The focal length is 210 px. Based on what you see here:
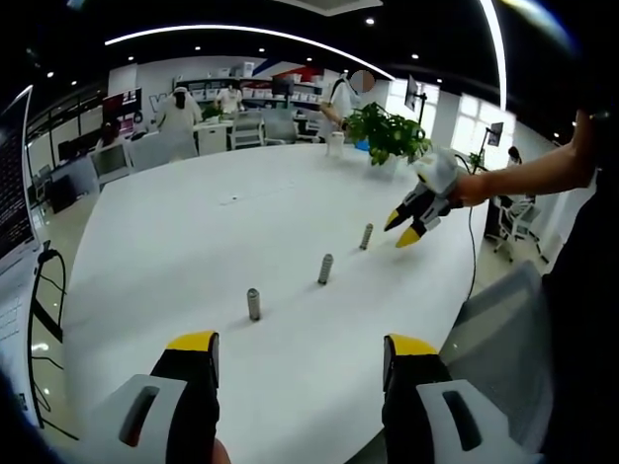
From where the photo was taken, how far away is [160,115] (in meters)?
1.65

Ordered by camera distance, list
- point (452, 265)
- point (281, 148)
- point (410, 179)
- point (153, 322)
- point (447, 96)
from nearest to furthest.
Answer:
point (153, 322)
point (452, 265)
point (410, 179)
point (281, 148)
point (447, 96)

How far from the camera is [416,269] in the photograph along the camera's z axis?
0.40 metres

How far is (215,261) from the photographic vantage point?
0.35 m

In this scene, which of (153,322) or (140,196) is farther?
(140,196)

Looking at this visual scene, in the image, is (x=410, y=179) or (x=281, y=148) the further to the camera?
(x=281, y=148)

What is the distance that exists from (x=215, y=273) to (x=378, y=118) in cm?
80.8

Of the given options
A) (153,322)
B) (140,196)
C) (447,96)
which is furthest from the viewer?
(447,96)

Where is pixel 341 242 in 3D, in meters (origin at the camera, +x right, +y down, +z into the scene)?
(0.068, 0.022, 0.442)

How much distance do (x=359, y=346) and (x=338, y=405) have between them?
0.294 feet

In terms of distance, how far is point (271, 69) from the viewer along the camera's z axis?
4.78 m

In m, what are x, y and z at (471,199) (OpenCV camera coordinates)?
(0.305, -0.064, 0.306)

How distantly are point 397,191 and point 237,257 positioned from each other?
26.56 inches

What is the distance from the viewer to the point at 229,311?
0.27m

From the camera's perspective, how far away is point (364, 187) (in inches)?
29.84

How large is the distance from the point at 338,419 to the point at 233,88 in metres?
5.07

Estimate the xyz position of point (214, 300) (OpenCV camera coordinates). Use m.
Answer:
(-0.143, 0.102, 0.280)

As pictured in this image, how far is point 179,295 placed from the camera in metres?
0.27

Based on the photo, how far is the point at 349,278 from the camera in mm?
354

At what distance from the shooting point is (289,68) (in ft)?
16.28

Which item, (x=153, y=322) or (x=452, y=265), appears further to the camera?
(x=452, y=265)

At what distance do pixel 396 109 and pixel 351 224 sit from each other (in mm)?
6194

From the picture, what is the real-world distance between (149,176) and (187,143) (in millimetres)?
529
